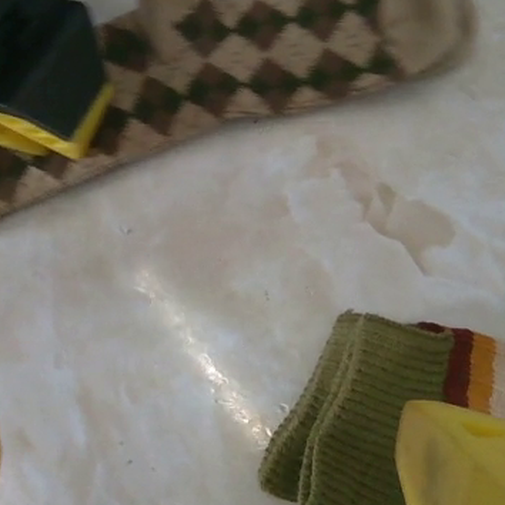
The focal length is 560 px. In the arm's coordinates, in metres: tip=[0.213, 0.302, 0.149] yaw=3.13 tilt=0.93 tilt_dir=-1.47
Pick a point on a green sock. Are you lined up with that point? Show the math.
Green sock: at (360, 405)
Where the gripper would land if it went straight down: (251, 471)
Error right in the image ≈ 0.040 m
Error up in the image ≈ 0.019 m
Image right, in the arm's axes = (cos(yaw), sin(yaw)) = (cos(3.13), sin(3.13)) = (-1.000, 0.012)
Image up, in the arm's axes = (-sin(yaw), cos(yaw)) = (-0.012, -1.000)
Move = error right × image right + error up × image up = 0.040 × (-1.000, 0.012) + 0.019 × (-0.012, -1.000) = (-0.040, -0.019) m
Goal = tip + move = (0.213, 0.302) + (-0.040, -0.019) = (0.173, 0.283) m
Distance to move = √((-0.040)² + (-0.019)²) = 0.044 m
Lined up (within 0.02 m)? 0.044 ≥ 0.02, so no
